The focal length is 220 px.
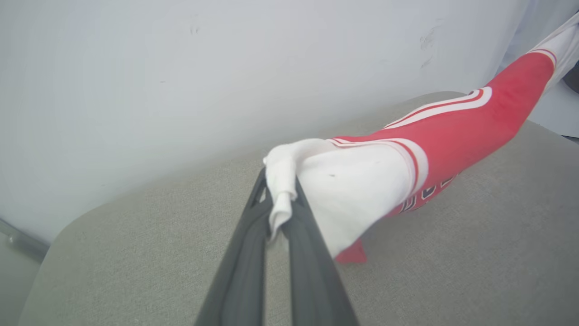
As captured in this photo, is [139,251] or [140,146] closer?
[139,251]

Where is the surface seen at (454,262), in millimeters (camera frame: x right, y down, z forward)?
(229, 146, 296)

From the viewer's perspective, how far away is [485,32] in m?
0.819

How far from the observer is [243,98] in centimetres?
60.2

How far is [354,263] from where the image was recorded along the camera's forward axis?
30.4 cm

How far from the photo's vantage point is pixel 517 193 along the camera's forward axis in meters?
0.362

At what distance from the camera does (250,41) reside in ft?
1.734

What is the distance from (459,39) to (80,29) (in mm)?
1123

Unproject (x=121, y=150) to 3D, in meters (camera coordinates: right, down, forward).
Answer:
(-0.429, -0.016, 0.558)

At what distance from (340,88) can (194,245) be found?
0.601 m

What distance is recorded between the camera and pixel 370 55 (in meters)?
0.682

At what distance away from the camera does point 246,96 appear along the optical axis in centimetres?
60.3

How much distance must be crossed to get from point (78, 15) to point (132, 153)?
0.317 metres

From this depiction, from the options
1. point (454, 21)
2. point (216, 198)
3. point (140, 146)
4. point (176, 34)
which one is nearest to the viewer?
point (216, 198)

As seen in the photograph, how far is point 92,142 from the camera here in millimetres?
519

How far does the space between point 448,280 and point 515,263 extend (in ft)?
0.350

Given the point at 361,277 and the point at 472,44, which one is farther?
the point at 472,44

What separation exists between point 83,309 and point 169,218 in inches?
6.59

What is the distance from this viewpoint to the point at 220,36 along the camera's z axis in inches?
19.60

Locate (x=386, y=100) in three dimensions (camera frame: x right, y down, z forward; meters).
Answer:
(0.365, -0.209, 0.818)

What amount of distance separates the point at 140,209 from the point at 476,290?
563 mm

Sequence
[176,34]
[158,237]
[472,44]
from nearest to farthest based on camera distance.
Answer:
1. [158,237]
2. [176,34]
3. [472,44]

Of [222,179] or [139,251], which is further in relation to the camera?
[222,179]
